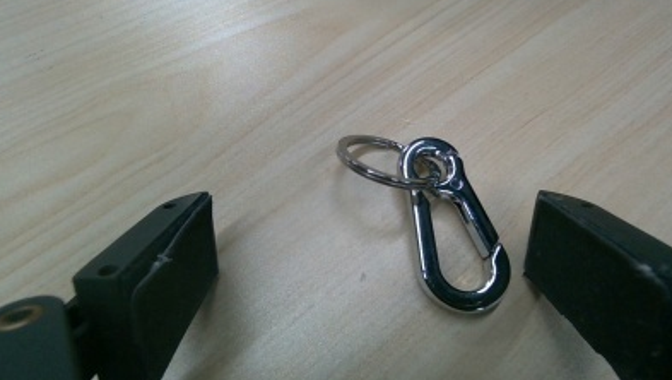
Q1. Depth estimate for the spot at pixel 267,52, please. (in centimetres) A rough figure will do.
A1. 14

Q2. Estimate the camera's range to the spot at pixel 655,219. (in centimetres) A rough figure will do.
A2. 11

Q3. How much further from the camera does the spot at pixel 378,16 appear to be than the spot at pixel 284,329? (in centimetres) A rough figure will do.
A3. 5

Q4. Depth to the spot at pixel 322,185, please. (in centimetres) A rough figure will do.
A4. 11

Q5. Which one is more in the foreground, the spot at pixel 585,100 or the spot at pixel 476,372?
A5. spot at pixel 476,372

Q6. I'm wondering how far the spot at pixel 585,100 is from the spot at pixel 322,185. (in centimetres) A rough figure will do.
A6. 10

